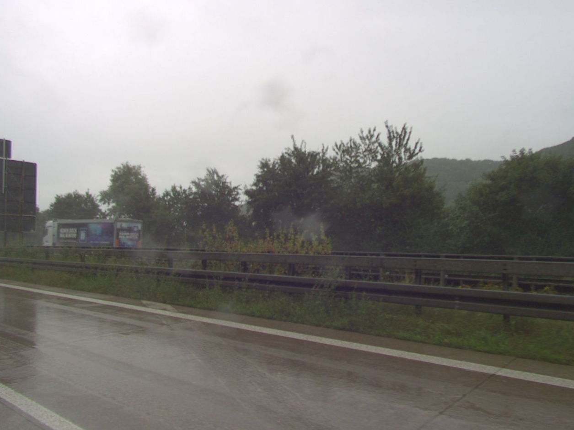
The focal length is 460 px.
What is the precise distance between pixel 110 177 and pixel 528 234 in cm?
5082

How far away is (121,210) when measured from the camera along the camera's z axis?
57.5 metres

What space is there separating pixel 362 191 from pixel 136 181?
117 feet

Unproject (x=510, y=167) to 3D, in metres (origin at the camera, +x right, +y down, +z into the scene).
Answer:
(13.84, -2.90, 29.11)

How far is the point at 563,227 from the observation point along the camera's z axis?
90.1 ft

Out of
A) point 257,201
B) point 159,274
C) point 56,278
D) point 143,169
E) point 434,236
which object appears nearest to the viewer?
point 159,274

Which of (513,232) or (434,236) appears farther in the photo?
(434,236)

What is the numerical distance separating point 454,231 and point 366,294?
29.5m

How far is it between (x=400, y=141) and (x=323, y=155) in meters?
6.79

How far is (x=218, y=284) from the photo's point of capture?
9.70 m

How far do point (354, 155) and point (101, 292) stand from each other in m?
29.3

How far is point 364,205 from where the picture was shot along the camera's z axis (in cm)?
3414

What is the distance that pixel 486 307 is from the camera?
645cm

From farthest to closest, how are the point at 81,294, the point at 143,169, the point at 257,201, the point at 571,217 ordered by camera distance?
the point at 143,169 → the point at 257,201 → the point at 571,217 → the point at 81,294

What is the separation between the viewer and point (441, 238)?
105 ft

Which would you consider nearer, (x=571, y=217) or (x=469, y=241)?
(x=571, y=217)

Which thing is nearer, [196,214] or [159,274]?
[159,274]

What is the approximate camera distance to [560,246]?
28.2m

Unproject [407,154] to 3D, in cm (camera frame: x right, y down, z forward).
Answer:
(940, -462, 3626)

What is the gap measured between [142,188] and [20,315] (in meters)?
44.9

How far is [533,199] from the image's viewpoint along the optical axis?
29.3 meters

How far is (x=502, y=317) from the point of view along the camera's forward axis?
20.9ft

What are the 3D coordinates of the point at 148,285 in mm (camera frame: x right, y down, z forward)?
(-3433, 1710, 11110)
